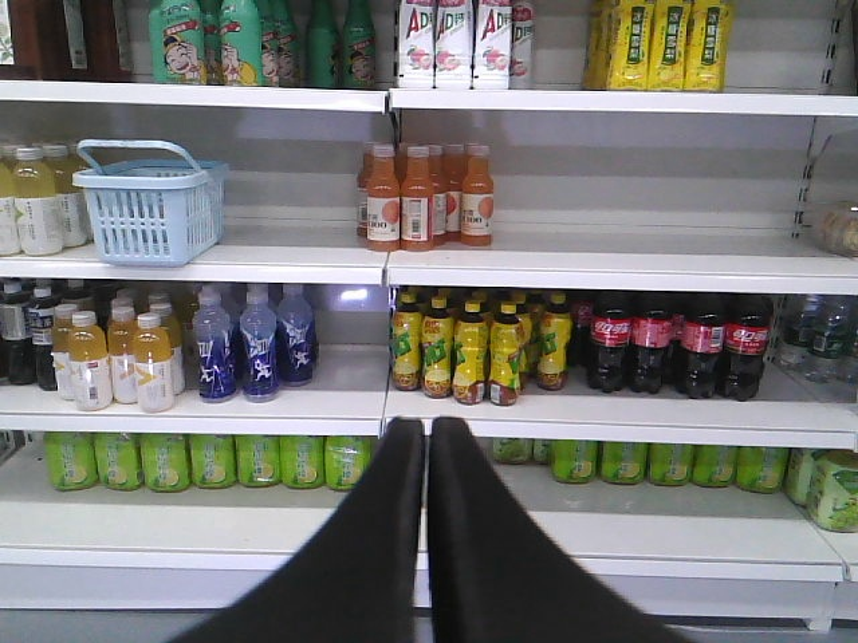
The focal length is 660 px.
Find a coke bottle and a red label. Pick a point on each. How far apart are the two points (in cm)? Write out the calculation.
Coke bottle: at (611, 311), depth ≈ 132.8 cm
Red label: at (746, 340), depth ≈ 130.0 cm
Gap in the image plane ≈ 25.7 cm
Depth gap = 132.8 - 130.0 = 2.8 cm
Straight-line distance = √(gap in the image plane² + depth gap²) = √(25.7² + 2.8²) = 25.9 cm
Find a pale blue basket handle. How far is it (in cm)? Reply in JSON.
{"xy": [90, 144], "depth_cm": 106.4}
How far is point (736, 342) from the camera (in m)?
1.31
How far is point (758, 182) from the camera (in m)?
1.44
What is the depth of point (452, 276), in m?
1.16
